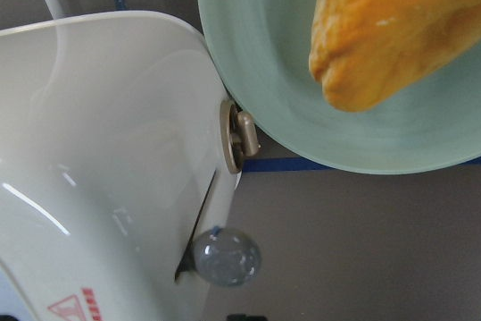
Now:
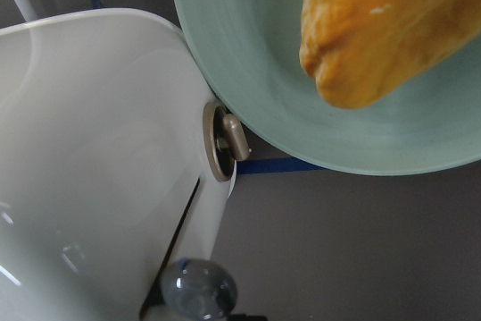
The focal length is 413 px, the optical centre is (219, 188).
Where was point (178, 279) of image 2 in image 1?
[207, 246]
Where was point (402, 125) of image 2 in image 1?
[397, 130]
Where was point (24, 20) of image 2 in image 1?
[52, 17]
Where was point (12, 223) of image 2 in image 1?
[73, 183]
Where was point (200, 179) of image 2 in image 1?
[216, 169]
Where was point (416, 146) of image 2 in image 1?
[408, 149]
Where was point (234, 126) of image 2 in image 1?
[247, 122]
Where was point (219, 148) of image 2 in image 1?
[232, 143]
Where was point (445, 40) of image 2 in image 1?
[439, 52]
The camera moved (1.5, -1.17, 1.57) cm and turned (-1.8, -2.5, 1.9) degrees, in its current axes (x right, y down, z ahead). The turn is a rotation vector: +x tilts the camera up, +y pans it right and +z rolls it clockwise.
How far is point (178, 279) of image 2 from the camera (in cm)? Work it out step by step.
In image 1: (207, 246)
Lens distortion: small
With the camera's turn undone = (207, 246) rotated by (1.8, 2.5, -1.9) degrees = (227, 233)
Shift in x = 227 - 178 = 49 px
Pixels from centre = 227 - 219 = 8 px
Depth = (focal length * move right - pixels from centre * move ahead) / shift = (413 * 1.5 - 8 * 1.57) / 49 = (619.5 - 12.56) / 49 = 606.94 / 49 = 12.4 cm
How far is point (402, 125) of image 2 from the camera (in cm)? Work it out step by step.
In image 1: (397, 130)
Lens distortion: small
With the camera's turn undone = (397, 130) rotated by (1.8, 2.5, -1.9) degrees = (417, 109)
Shift in y = 109 - 125 = -16 px
Pixels from centre = 109 - 188 = -79 px
Depth = (focal length * move down - pixels from centre * move ahead) / shift = (413 * (-1.17) - (-79) * 1.57) / (-16) = (-483.21 - (-124.03)) / (-16) = -359.18 / (-16) = 22.4 cm
